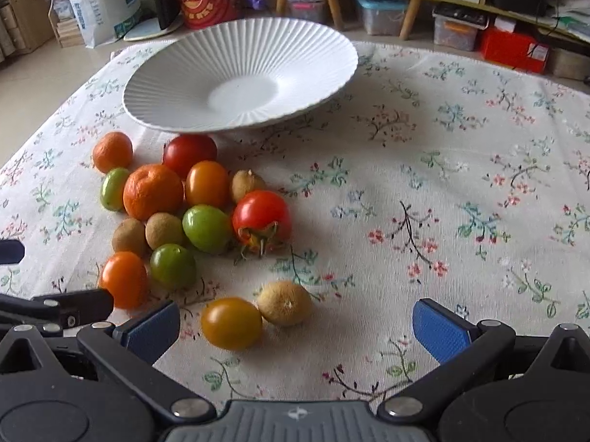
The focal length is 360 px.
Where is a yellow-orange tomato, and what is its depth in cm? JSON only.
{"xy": [231, 322], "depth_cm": 16.7}
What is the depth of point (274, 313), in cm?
17.2
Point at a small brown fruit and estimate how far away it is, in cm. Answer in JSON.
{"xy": [285, 302], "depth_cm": 17.2}
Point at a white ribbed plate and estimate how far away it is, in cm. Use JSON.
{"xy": [183, 83], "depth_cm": 31.5}
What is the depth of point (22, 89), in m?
1.171
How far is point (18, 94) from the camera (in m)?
1.154
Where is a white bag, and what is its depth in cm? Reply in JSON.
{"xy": [105, 6], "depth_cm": 114.7}
